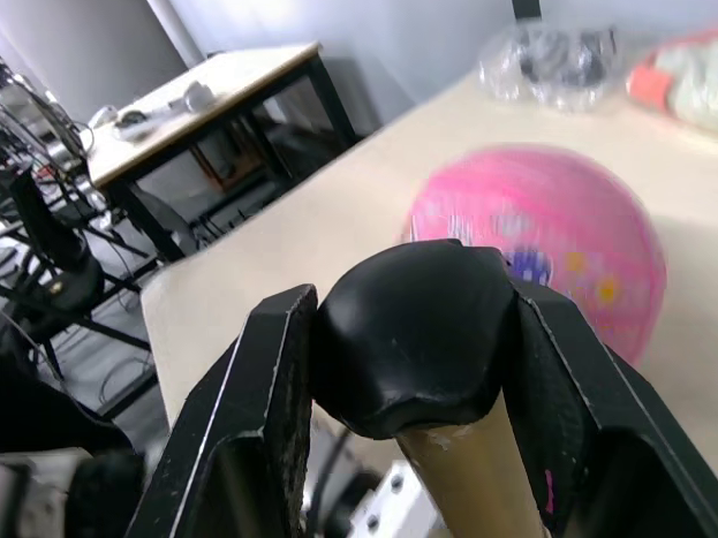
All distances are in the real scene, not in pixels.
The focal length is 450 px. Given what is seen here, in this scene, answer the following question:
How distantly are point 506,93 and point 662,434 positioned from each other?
27.62 inches

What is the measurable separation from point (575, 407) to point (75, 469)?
29.9cm

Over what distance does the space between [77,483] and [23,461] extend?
0.034 metres

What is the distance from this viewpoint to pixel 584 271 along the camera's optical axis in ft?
0.726

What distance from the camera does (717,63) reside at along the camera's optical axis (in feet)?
1.389

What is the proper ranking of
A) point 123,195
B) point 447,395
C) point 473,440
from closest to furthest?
point 447,395 < point 473,440 < point 123,195

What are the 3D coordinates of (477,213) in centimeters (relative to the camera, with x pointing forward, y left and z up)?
(24.6, -6.5, 3.0)

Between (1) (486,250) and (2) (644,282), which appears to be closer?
(1) (486,250)

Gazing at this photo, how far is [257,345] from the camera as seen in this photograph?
7.0 cm

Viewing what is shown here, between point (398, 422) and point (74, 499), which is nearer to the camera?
point (398, 422)

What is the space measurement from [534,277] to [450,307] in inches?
6.36

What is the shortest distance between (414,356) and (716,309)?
12.69 inches

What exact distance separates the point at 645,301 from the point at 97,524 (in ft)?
1.051

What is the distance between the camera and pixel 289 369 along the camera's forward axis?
0.236 ft

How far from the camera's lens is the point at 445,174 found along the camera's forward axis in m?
0.283

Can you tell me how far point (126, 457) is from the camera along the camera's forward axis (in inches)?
10.63

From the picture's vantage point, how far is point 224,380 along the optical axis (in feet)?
0.211

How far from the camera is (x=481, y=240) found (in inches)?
9.41

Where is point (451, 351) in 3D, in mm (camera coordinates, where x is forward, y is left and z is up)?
(74, -15, -14)

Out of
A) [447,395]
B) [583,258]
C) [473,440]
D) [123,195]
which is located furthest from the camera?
[123,195]

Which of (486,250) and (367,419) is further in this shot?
(486,250)

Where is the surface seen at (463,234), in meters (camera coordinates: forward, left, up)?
(0.246, -0.057, 0.019)

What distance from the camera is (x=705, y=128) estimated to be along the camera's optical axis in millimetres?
437
